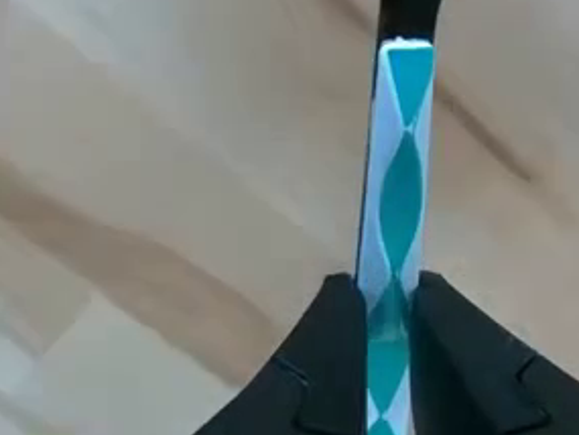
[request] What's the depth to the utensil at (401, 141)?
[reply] 9.1cm
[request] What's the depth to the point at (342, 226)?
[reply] 13.1cm
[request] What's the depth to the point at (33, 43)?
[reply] 12.6cm
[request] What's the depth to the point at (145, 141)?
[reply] 13.0cm
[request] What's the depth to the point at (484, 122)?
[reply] 11.6cm
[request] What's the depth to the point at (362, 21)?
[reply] 11.2cm
